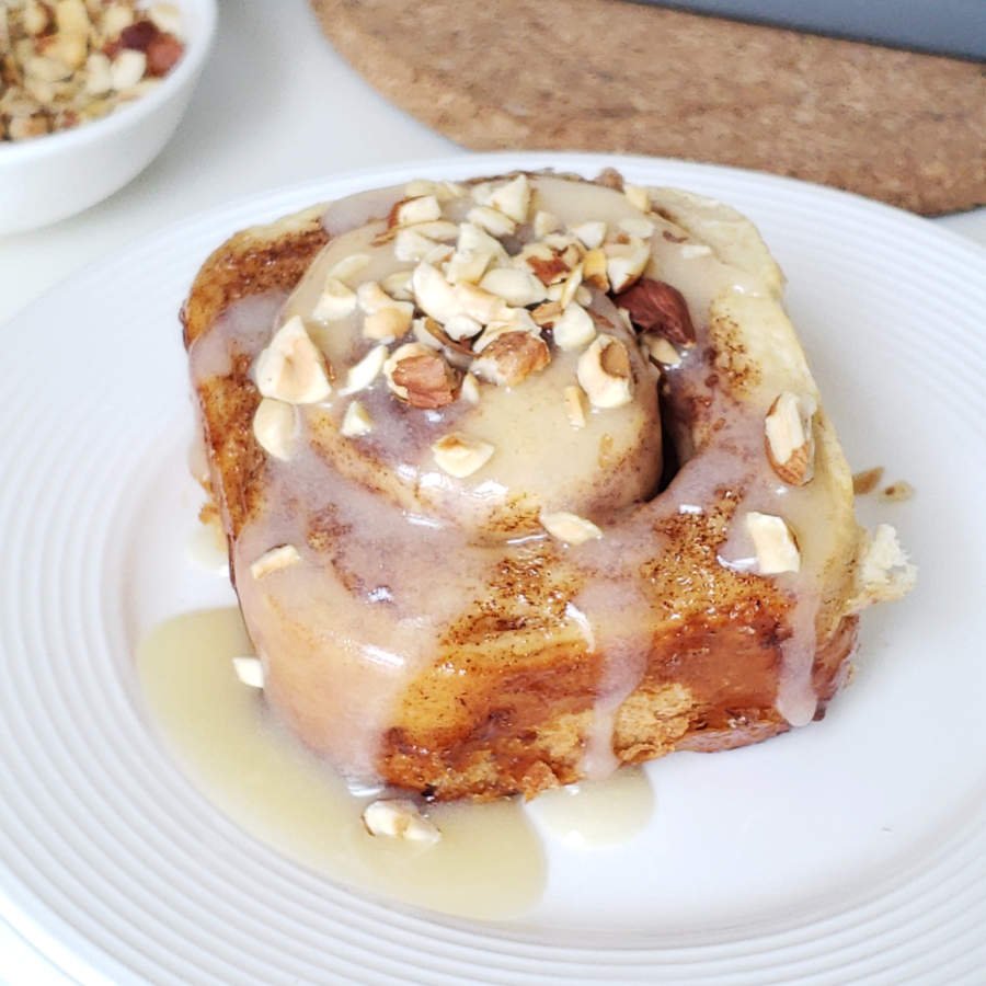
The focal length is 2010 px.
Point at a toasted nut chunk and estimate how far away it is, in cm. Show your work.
Location: (791, 438)
Edge pixels: (788, 391), (794, 485)
Apparent size = sqrt((794 - 788)^2 + (485 - 391)^2) = 94 px
Real size: about 1.2 cm
Distance = focal length * real size / apparent size = 2010 * 1.2 / 94 = 25.7 cm
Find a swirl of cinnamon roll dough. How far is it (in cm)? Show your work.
Location: (528, 480)
Edge pixels: (188, 305), (851, 650)
Apparent size = sqrt((851 - 188)^2 + (650 - 305)^2) = 747 px
Real size: about 9.7 cm
Distance = focal length * real size / apparent size = 2010 * 9.7 / 747 = 26.1 cm
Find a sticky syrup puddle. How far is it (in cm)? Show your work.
Location: (325, 804)
Edge pixels: (146, 699), (615, 844)
Apparent size = sqrt((615 - 146)^2 + (844 - 699)^2) = 491 px
Real size: about 6.5 cm
Distance = focal length * real size / apparent size = 2010 * 6.5 / 491 = 26.6 cm
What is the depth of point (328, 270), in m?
0.279
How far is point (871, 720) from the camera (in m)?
0.278
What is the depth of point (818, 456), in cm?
26.5
